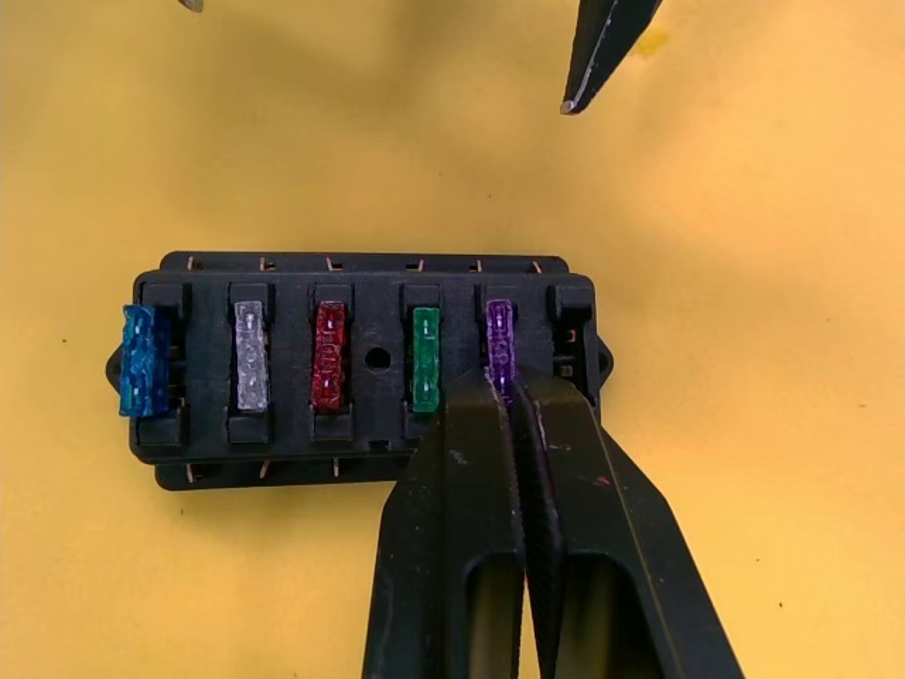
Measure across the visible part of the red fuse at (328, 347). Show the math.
Real span ≈ 2.1 cm
Edge pixels: (327, 411), (330, 302)
Span in the image = √((330 − 327)² + (411 − 302)²) = 109 px
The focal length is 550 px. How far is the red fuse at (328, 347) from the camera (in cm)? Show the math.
Distance = focal length × real span ÷ span in the image = 550 × 2.1 ÷ 109 = 10.6 cm
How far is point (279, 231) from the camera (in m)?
0.131
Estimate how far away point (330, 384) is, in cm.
10.4
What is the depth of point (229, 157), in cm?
13.3
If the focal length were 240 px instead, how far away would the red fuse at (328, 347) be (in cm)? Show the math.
Distance = focal length × real span ÷ span in the image = 240 × 2.1 ÷ 109 = 4.6 cm
